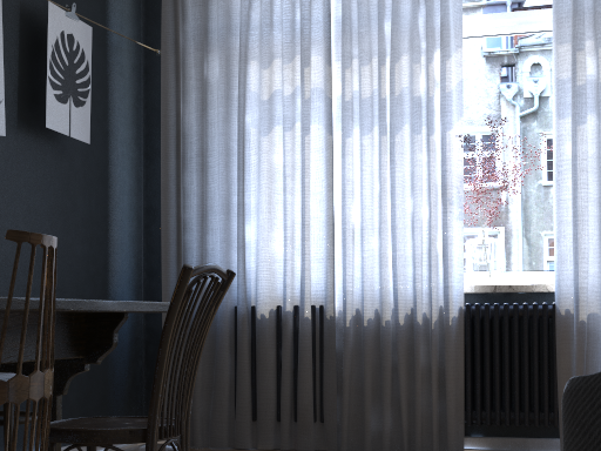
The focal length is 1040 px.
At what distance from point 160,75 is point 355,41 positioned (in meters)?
1.16

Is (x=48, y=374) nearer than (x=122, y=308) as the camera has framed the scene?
Yes

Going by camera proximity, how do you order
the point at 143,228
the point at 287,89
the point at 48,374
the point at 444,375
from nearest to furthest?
the point at 48,374, the point at 444,375, the point at 287,89, the point at 143,228

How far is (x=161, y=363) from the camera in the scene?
2583 mm

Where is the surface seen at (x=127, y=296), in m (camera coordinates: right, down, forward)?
(-0.93, 0.38, 5.57)

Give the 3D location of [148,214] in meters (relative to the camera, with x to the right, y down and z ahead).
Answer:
(-0.84, -0.06, 5.77)

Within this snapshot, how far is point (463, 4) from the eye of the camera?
5.58 metres

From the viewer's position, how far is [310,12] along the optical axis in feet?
17.7

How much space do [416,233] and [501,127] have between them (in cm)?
65

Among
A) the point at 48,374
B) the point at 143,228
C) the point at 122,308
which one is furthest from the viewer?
the point at 143,228

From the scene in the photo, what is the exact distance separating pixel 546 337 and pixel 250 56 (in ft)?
6.89

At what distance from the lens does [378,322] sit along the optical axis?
17.0 ft

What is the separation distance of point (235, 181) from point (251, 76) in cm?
55

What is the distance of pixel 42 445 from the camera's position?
6.93ft

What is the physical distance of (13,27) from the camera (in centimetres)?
462

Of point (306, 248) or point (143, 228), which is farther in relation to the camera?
point (143, 228)

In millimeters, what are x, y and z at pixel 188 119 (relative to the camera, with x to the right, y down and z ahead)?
(-598, -564, 5604)

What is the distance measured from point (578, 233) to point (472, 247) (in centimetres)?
56

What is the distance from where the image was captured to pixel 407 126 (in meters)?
5.22

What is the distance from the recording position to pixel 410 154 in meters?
5.20

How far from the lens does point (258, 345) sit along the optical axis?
17.5ft

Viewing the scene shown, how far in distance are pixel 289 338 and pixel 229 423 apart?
1.82 ft

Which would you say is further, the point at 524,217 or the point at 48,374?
the point at 524,217
